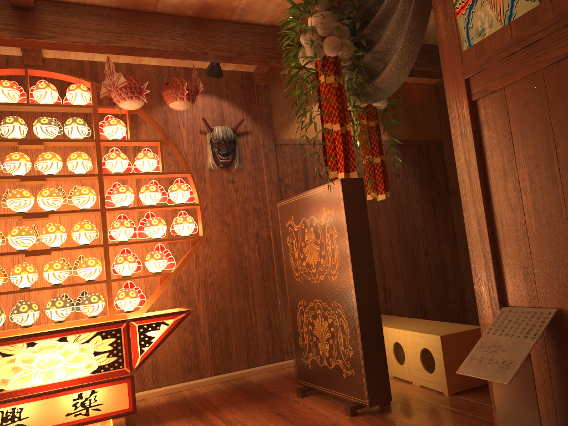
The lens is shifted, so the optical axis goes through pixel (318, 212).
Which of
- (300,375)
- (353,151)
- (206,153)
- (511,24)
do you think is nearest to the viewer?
(511,24)

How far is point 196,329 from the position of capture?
379cm

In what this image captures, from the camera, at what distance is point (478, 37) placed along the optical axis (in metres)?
1.96

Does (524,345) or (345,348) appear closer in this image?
(524,345)

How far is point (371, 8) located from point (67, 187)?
2448 millimetres

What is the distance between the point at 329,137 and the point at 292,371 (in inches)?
76.7

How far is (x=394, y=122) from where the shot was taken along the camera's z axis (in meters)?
3.84

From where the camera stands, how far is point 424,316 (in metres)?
4.75

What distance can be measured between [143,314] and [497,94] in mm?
2388

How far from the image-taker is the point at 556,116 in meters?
1.71

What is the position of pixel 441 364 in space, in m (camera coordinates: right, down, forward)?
(0.69, 0.85, 2.75)

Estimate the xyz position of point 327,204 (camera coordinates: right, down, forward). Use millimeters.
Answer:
(52, -45, 2751)

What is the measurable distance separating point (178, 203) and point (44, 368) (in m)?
1.23

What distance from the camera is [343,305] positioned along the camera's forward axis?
2.67 meters

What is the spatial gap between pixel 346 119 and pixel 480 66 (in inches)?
38.7

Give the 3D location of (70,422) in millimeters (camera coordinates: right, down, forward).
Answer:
(-1366, 1156, 2699)

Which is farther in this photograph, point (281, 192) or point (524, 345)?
point (281, 192)

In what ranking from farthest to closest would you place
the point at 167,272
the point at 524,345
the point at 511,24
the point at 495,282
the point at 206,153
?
the point at 206,153, the point at 167,272, the point at 495,282, the point at 511,24, the point at 524,345

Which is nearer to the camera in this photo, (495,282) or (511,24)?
(511,24)

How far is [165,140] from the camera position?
10.7 ft

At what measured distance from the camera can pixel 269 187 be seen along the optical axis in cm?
421

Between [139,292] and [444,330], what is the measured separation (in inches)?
76.0

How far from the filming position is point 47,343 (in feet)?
8.87
